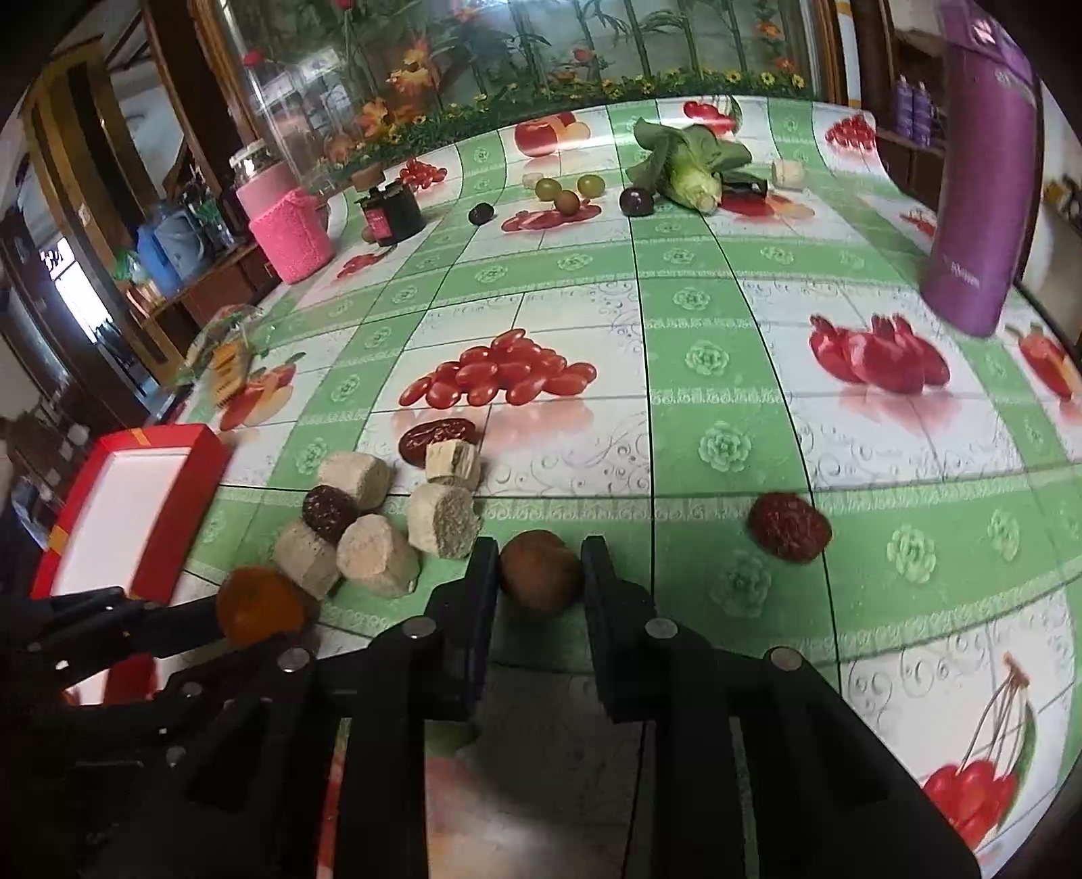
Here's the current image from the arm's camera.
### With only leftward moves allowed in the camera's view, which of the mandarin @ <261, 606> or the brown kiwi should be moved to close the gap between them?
the brown kiwi

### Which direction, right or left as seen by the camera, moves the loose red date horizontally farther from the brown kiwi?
right

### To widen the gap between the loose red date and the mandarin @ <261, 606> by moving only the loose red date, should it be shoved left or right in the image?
right

